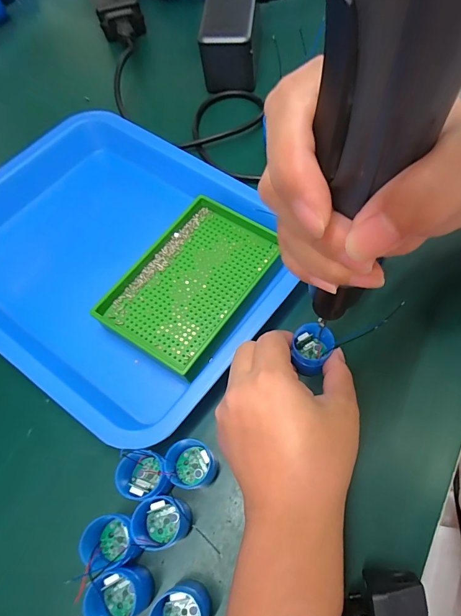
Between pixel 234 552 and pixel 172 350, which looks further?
pixel 172 350

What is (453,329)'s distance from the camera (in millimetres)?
248

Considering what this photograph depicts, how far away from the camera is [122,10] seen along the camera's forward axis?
494 millimetres

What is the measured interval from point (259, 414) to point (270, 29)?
1.691 ft

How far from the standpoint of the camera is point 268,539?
0.16 m

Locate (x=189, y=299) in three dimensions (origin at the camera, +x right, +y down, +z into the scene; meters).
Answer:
(-0.028, 0.000, 0.289)

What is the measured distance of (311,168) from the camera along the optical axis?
11.7cm

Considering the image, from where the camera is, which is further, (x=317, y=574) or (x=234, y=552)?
(x=234, y=552)

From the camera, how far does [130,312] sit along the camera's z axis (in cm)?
28.9

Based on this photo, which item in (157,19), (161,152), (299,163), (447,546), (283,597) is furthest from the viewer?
(157,19)

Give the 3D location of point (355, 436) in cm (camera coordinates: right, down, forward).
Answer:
(7.4, 7.7, 18.8)

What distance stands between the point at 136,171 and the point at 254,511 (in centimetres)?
33.9

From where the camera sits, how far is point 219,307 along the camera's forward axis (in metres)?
0.28

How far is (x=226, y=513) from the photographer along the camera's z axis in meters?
0.22

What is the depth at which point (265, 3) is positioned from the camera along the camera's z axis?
0.49m

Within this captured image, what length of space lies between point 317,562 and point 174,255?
0.795 feet

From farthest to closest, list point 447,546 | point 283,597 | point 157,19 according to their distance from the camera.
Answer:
point 157,19 > point 447,546 > point 283,597

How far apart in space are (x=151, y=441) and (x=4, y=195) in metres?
0.28

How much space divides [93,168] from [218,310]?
21.7cm

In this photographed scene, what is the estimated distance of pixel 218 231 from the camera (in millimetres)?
321

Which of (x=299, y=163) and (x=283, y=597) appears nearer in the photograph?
(x=299, y=163)

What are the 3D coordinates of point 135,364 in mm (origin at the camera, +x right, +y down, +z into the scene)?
(-70, 50, 285)

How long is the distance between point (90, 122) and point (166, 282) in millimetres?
191
